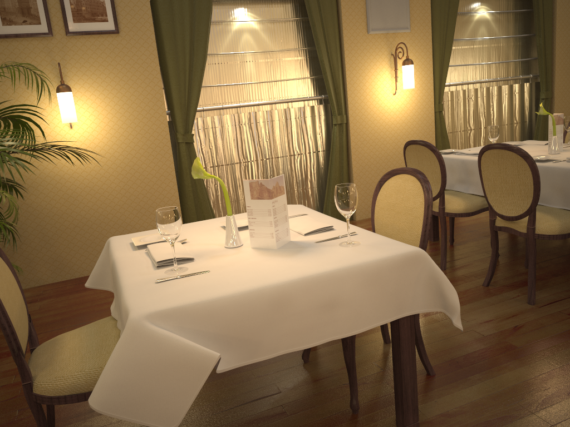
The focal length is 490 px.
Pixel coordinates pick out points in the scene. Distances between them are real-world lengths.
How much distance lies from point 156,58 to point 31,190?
153cm

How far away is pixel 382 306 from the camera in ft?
5.64

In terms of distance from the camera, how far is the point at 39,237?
415cm

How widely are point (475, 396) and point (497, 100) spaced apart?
481 cm

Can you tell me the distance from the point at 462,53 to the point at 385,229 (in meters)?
4.23

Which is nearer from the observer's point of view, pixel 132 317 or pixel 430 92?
pixel 132 317

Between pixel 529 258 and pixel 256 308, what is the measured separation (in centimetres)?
208

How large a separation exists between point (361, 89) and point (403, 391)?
12.4ft

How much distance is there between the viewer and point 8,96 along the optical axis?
390cm

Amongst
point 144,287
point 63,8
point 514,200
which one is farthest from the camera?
point 63,8

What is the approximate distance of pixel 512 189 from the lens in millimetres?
2910

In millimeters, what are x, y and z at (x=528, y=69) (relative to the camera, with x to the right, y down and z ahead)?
(3064, -1817, 6211)

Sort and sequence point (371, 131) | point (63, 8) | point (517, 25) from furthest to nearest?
point (517, 25) → point (371, 131) → point (63, 8)

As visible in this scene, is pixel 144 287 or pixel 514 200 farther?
pixel 514 200

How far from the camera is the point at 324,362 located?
2510 millimetres

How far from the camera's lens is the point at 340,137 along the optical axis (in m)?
5.13

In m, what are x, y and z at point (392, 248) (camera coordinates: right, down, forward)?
(0.39, 0.13, 1.77)

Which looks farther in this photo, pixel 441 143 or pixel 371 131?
pixel 441 143

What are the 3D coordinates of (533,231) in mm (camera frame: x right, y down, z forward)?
(1438, 101, 2856)

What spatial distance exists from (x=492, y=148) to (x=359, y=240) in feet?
4.73

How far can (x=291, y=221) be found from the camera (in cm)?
226

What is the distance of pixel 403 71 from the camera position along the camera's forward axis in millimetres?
4934

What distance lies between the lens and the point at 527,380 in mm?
2185
